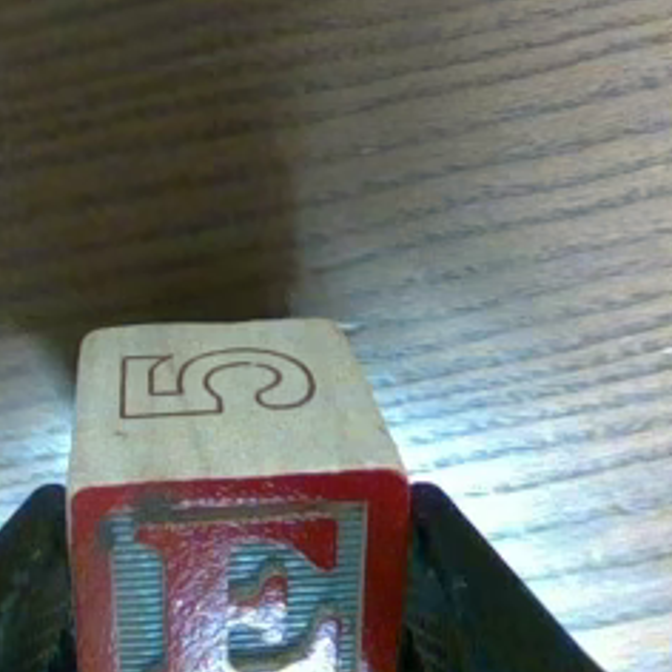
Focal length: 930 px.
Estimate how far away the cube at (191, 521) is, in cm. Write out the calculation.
Actual size ~ 3.0 cm
Opposite edges: (69, 523), (408, 520)
Size in the image = sqrt((408 - 69)**2 + (523 - 520)**2) = 339 px
Depth = focal length * actual size / size in the image = 930 * 3.0 / 339 = 8.2 cm
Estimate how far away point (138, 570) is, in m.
0.081
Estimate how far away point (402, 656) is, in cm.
6.4
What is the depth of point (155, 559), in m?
0.080
